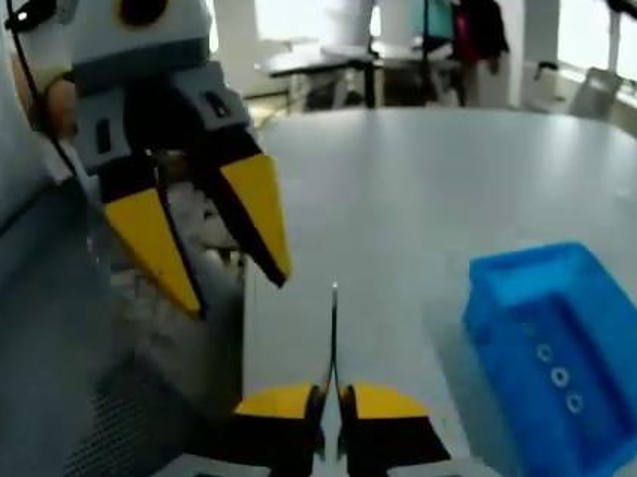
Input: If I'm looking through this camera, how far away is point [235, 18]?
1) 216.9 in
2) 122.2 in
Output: 2) 122.2 in
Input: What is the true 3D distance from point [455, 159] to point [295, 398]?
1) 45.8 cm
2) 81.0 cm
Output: 1) 45.8 cm
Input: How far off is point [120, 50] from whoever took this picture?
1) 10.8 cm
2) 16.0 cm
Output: 1) 10.8 cm
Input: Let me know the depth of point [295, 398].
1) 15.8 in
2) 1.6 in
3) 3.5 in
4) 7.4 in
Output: 3) 3.5 in
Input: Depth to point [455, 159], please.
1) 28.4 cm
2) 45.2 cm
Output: 2) 45.2 cm
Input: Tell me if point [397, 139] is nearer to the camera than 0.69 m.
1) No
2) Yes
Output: 2) Yes
